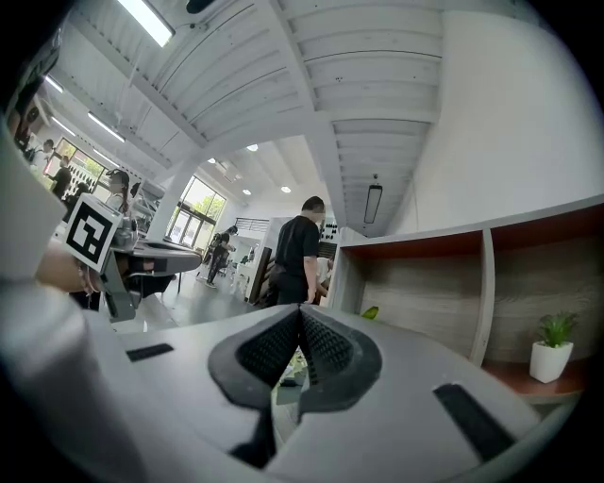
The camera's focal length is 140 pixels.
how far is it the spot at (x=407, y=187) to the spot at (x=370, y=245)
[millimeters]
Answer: 2093
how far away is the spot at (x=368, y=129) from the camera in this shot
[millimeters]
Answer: 1196
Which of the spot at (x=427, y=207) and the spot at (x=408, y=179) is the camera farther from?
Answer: spot at (x=408, y=179)
